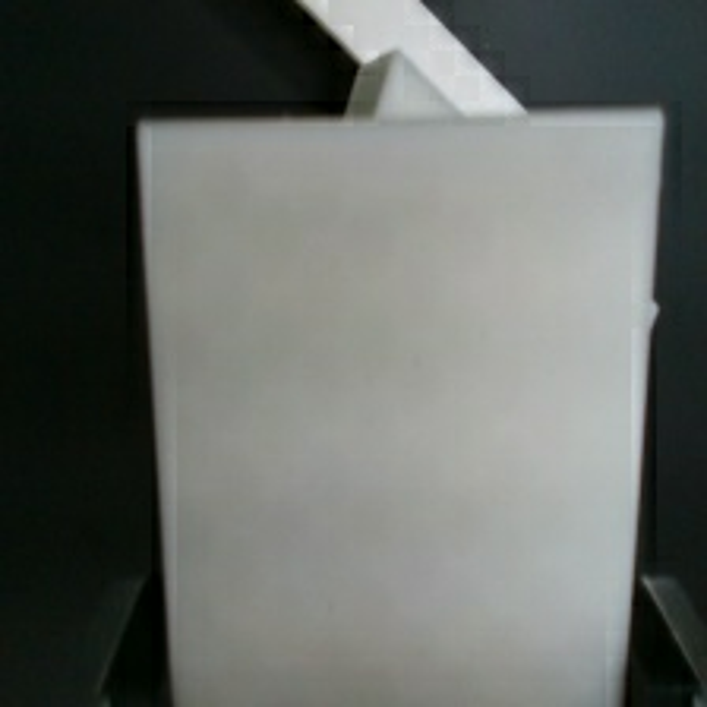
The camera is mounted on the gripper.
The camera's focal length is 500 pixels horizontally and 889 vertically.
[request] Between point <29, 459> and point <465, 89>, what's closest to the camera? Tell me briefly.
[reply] Closer: point <465, 89>
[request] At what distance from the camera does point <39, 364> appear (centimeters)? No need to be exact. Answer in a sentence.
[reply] The depth is 23 centimetres.
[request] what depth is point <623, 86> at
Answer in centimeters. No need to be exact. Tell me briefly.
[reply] Looks like 22 centimetres.
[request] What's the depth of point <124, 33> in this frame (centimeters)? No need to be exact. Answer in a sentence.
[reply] That's 21 centimetres.
